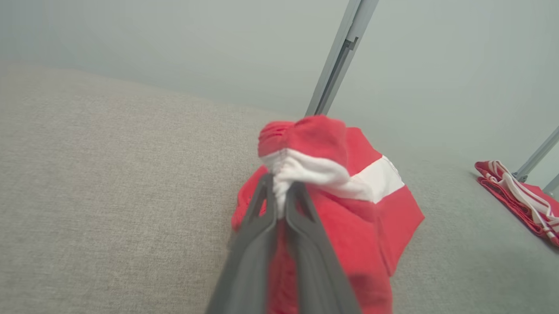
farther from camera (pixel (129, 15) vs pixel (358, 158)): pixel (129, 15)
less depth (pixel (279, 77) vs pixel (213, 223)): pixel (213, 223)
pixel (536, 27) depth (centimetres): 74.7
pixel (358, 158) to pixel (279, 77) straight line (centimetres): 48.7
measured depth of pixel (505, 271) (centimetres): 27.3
